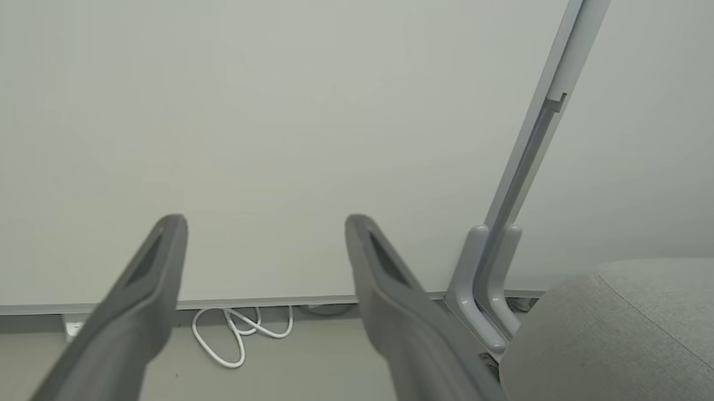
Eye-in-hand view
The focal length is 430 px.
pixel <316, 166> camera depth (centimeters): 69.3
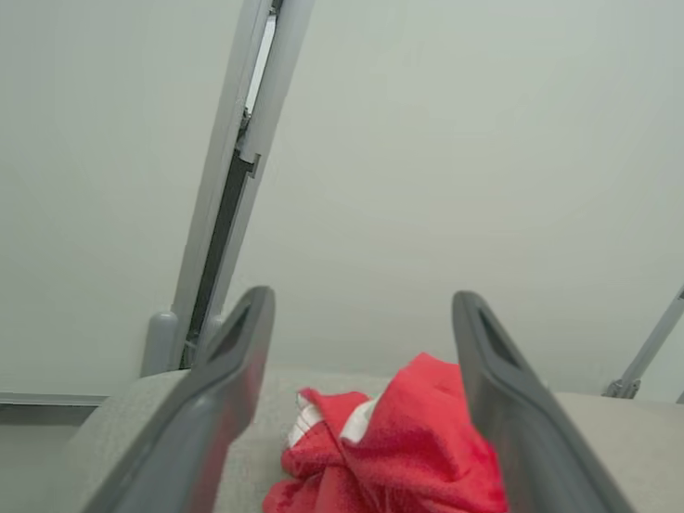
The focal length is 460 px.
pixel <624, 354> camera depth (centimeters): 111.9
